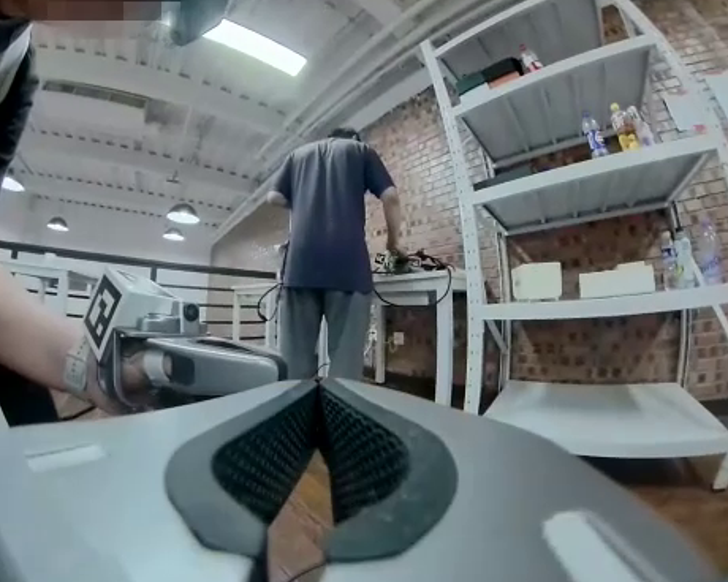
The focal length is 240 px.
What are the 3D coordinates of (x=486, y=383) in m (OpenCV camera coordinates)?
(0.723, 0.546, 1.327)

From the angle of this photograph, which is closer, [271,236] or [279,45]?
[279,45]

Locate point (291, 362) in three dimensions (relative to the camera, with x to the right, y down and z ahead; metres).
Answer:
(-0.271, 0.284, 0.881)

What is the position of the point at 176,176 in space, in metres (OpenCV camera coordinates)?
(-2.853, -1.733, 2.693)

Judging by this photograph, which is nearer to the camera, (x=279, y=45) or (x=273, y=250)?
(x=279, y=45)

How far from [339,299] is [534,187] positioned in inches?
30.83

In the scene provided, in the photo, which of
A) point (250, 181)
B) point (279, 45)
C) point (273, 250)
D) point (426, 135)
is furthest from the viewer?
point (250, 181)

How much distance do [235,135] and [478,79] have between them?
3012 millimetres

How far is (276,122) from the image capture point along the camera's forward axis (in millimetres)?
2276

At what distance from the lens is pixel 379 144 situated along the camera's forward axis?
197.2 centimetres

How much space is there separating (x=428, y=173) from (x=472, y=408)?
1.554m

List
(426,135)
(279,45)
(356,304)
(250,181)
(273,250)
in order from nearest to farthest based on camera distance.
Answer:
(356,304), (279,45), (426,135), (273,250), (250,181)

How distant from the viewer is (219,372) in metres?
0.135

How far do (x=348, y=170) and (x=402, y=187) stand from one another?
1.065 meters

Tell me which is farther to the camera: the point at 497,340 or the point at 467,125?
the point at 497,340

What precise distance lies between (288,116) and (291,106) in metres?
0.137

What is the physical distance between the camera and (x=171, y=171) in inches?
103.32

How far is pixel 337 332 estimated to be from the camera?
877mm

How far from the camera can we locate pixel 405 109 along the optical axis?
176.7 cm

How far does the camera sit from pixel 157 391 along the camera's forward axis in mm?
143

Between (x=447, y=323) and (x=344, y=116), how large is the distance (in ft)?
7.979

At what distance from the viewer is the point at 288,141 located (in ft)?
8.402

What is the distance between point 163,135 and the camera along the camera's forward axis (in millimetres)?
2083
